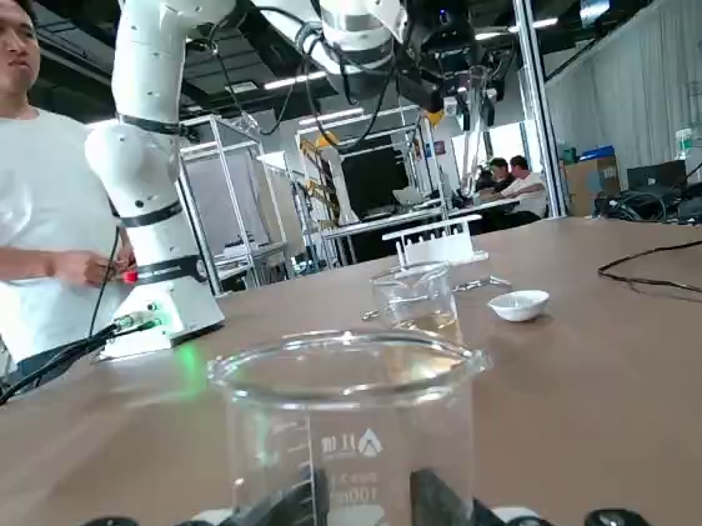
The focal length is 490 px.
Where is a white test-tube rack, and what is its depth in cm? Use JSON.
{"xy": [440, 243], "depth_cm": 108.9}
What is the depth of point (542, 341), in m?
0.48
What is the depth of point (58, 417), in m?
0.59
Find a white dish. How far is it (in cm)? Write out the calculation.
Pixel: (517, 306)
Edge pixels: (494, 309), (547, 303)
Size in the image = √((547 − 494)² + (309 − 303)²) = 53 px
Actual size ≈ 5.9 cm
Depth = focal length × actual size / size in the image = 490 × 5.9 / 53 = 54.5 cm
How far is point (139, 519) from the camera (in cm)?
31.5
